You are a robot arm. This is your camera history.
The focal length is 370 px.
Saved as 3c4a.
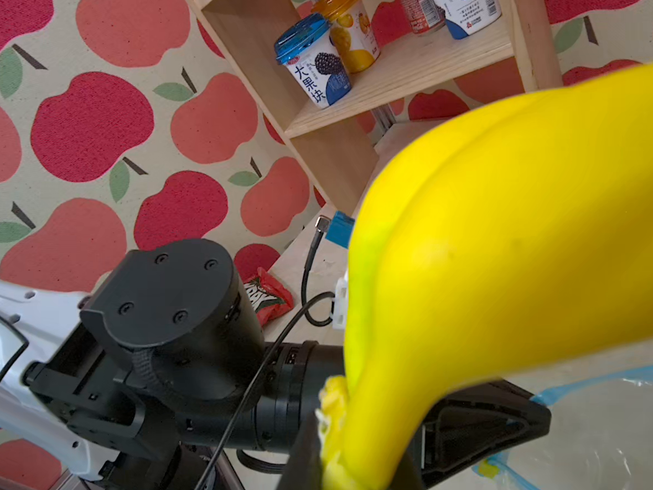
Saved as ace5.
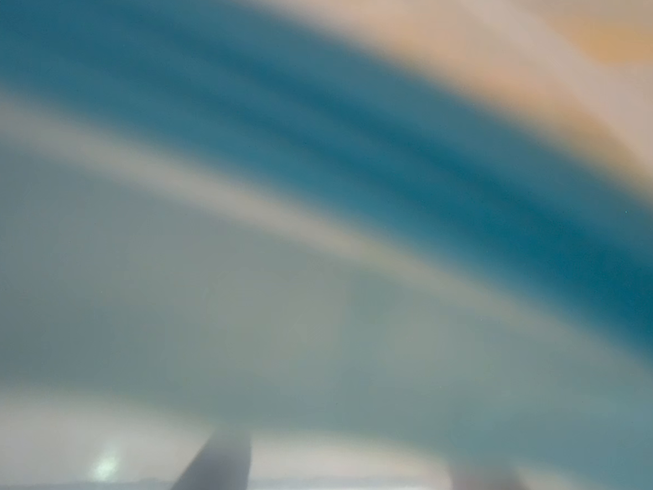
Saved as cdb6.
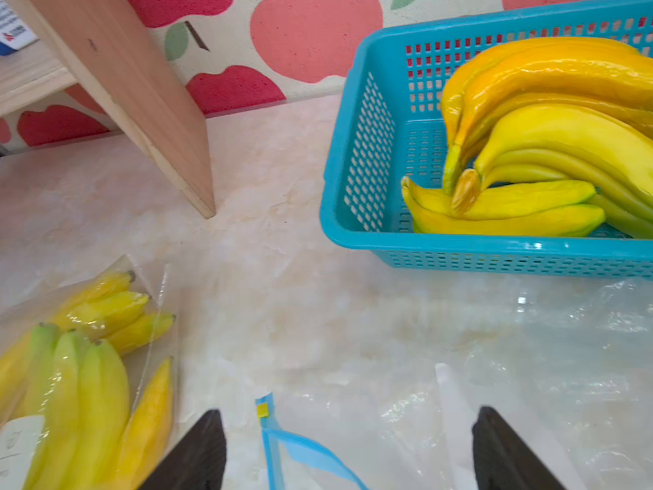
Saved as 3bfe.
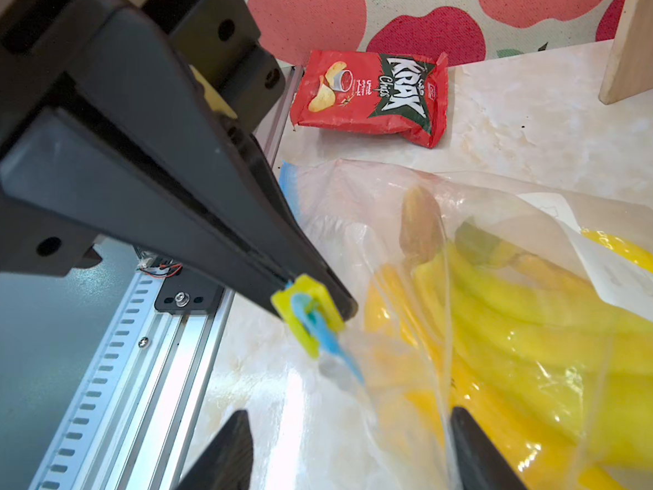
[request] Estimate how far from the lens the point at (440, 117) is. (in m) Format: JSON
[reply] {"value_m": 0.436}
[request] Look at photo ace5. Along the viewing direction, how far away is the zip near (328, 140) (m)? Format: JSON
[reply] {"value_m": 0.204}
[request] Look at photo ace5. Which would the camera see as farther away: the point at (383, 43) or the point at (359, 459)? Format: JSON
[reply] {"value": "point at (359, 459)"}
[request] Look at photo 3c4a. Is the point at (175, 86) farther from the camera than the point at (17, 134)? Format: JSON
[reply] {"value": true}
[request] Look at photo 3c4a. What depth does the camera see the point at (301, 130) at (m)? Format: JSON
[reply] {"value_m": 0.615}
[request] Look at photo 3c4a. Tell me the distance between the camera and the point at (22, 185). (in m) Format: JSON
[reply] {"value_m": 0.607}
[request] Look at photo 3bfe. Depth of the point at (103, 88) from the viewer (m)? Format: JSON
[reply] {"value_m": 0.076}
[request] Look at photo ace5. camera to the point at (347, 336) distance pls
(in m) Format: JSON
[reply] {"value_m": 0.220}
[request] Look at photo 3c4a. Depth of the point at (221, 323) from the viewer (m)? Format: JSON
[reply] {"value_m": 0.162}
